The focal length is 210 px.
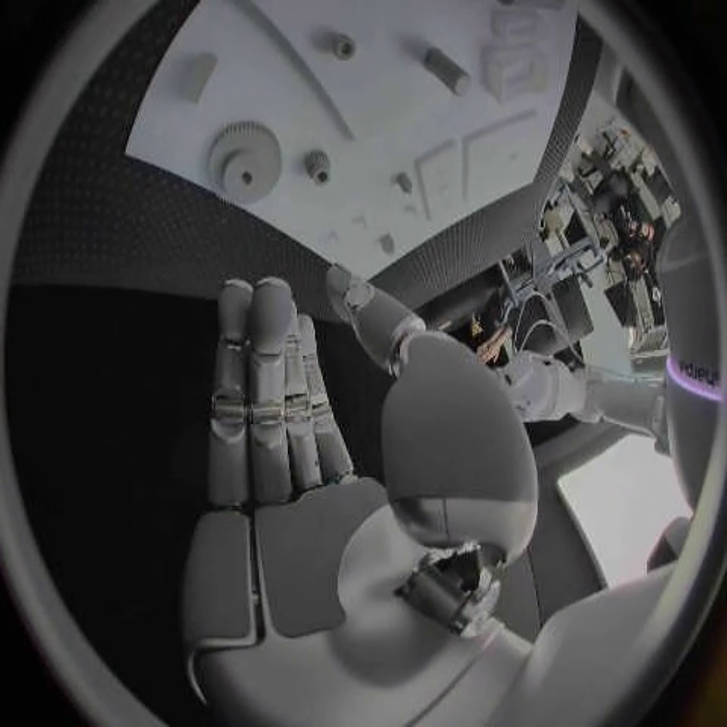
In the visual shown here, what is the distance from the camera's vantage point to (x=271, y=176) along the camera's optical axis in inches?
5.71

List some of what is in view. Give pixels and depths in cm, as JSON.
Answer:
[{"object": "gear", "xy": [243, 158], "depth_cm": 11.8}]

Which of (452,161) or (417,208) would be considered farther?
(417,208)

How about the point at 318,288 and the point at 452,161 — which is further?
the point at 318,288

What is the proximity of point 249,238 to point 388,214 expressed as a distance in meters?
0.181

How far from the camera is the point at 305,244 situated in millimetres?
244

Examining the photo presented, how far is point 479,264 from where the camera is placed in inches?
21.56

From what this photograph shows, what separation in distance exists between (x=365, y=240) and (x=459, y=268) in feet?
1.268

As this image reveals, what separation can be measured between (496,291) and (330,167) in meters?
1.372

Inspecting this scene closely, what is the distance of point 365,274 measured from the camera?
0.383 metres

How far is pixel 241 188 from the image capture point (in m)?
0.141

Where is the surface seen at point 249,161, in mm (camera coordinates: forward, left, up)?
(123, 90, 133)

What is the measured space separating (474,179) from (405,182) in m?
0.125

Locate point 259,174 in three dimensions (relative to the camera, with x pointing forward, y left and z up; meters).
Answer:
(0.138, 0.086, 0.132)

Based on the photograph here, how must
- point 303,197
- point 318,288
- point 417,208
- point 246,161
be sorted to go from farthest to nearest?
point 318,288
point 417,208
point 303,197
point 246,161

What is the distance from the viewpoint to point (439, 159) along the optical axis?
177 mm

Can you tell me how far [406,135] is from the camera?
0.487 ft

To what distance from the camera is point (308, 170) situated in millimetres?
155
